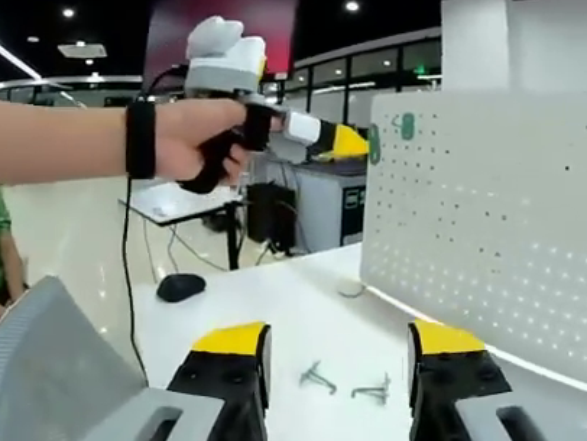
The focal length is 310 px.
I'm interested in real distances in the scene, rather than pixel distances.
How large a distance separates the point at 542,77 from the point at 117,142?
2.977 m

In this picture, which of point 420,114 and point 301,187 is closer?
point 420,114

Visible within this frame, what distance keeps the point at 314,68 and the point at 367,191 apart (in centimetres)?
523.4

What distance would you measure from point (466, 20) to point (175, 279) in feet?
9.981

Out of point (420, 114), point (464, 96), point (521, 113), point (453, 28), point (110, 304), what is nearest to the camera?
point (521, 113)

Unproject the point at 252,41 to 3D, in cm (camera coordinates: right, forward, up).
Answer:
(-4.2, 23.9, 15.9)

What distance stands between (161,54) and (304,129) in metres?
0.847

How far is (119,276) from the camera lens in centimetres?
212.9

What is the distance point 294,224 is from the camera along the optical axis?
2827mm

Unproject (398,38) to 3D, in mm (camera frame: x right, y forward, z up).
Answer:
(1420, 3551, 2553)

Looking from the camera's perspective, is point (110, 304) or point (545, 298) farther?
point (110, 304)

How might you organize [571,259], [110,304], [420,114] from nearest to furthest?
[571,259], [420,114], [110,304]

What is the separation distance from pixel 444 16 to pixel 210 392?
10.837 feet

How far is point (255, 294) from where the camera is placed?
0.568 m

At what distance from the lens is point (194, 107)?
220mm

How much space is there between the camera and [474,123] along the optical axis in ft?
1.128

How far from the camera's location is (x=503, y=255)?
13.21 inches

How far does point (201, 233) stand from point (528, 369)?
3078mm

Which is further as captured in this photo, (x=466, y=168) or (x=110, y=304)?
(x=110, y=304)

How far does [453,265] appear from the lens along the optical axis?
409 millimetres

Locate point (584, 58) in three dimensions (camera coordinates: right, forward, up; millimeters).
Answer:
(2363, 1356, 1272)

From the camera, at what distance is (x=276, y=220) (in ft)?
9.204

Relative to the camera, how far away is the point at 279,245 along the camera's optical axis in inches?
111.37
